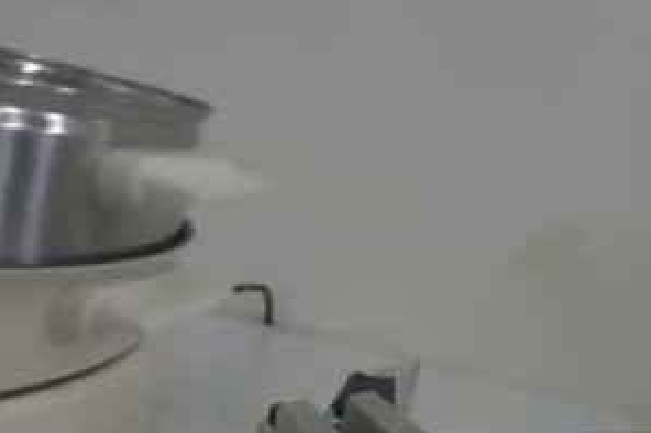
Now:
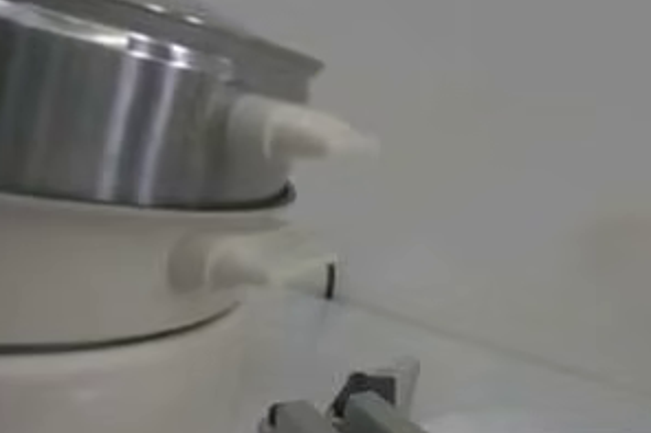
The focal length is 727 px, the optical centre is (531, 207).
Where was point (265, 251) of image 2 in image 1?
[146, 298]
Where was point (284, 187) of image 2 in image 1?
[181, 229]
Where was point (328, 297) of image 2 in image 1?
[267, 323]
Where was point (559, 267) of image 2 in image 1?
[495, 279]
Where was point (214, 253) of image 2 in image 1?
[89, 305]
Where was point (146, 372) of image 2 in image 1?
[43, 419]
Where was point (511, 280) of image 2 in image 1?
[448, 294]
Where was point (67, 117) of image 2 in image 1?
out of view
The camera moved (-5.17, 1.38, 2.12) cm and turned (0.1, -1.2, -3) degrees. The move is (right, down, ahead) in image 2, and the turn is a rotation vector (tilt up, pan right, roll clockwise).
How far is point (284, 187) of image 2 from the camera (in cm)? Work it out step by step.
Same point in image 1: (181, 229)
Lens distortion: small
Without the rotation = (181, 229) rotated by (-0.1, 1.2, 3) degrees = (199, 212)
Parallax in x = 199 - 284 = -85 px
Pixels from centre = 199 - 531 = -332 px
Depth = (focal length * move right - pixels from centre * move ahead) / parallax = (727 * (-5.17) - (-332) * 2.12) / (-85) = (-3758.59 - (-703.84)) / (-85) = -3054.75 / (-85) = 35.9 cm
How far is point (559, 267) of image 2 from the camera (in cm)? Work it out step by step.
Same point in image 1: (495, 279)
Lens distortion: small
Without the rotation = (495, 279) rotated by (-0.1, 1.2, 3) degrees = (506, 279)
Parallax in x = 506 - 559 = -53 px
Pixels from centre = 506 - 531 = -25 px
Depth = (focal length * move right - pixels from centre * move ahead) / parallax = (727 * (-5.17) - (-25) * 2.12) / (-53) = (-3758.59 - (-53)) / (-53) = -3705.59 / (-53) = 69.9 cm
